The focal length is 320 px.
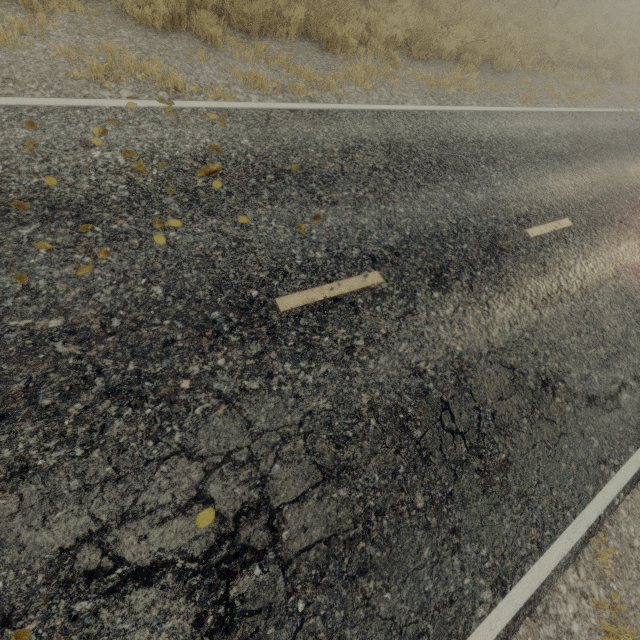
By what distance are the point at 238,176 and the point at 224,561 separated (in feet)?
14.0

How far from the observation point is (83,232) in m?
3.31

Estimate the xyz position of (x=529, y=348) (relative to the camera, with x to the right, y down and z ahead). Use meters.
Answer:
(2.98, 0.41, 4.55)

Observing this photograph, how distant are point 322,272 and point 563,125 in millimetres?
9634

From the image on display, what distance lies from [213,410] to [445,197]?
5040 mm

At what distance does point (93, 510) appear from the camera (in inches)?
94.0

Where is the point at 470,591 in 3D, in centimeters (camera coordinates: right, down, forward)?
(142, 255, 301)

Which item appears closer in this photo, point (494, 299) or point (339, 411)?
point (339, 411)

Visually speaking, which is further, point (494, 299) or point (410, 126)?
point (410, 126)

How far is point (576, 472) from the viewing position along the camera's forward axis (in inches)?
156

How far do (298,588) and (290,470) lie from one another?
87 centimetres

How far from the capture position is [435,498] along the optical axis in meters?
3.25

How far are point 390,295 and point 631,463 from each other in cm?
399

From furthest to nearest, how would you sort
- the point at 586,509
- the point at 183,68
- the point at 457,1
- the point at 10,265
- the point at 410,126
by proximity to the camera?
1. the point at 457,1
2. the point at 410,126
3. the point at 183,68
4. the point at 586,509
5. the point at 10,265

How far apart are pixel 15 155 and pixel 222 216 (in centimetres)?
226

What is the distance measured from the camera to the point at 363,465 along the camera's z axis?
10.3 feet

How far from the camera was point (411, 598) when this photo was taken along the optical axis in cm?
282

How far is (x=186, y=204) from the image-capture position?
3.87 m

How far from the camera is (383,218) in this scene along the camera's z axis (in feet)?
15.8

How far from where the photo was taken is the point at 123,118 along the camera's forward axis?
4270 millimetres

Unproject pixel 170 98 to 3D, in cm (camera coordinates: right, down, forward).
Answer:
(-229, -340, 491)

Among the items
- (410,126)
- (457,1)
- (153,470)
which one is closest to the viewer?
(153,470)

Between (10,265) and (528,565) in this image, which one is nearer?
(10,265)
